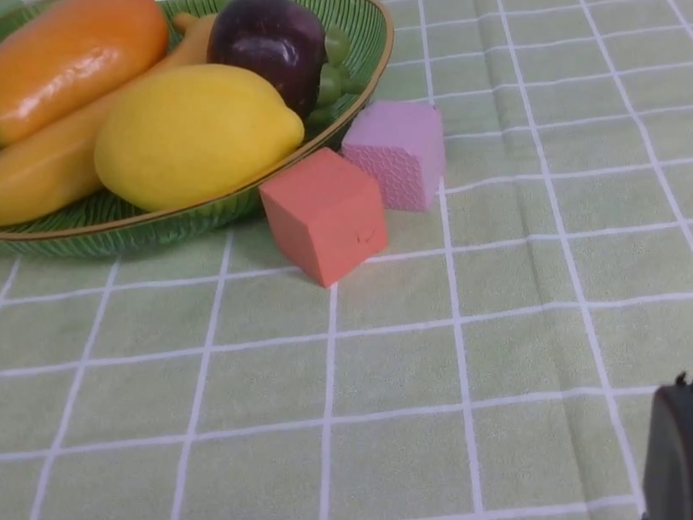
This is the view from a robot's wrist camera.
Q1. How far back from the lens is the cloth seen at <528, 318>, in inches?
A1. It's about 11.2 inches away.

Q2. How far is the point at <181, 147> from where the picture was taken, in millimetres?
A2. Estimated at 308 millimetres.

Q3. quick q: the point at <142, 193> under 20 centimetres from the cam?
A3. No.

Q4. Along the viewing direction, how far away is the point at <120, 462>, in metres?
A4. Depth: 0.272 metres.

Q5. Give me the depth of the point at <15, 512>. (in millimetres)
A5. Its depth is about 266 millimetres.

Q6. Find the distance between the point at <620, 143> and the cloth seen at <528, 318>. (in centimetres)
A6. roughly 11.6 centimetres

